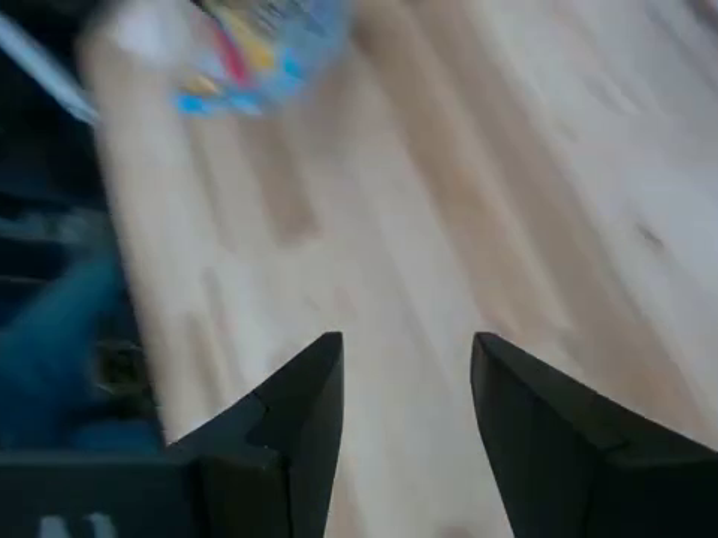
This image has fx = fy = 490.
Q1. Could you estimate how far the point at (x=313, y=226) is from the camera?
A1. 36 centimetres or so.

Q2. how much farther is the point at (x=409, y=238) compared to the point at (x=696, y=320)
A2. The point at (x=409, y=238) is farther by 9 centimetres.

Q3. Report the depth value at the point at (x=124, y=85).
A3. 50 centimetres, roughly.

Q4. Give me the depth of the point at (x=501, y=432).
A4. It's roughly 9 centimetres from the lens.

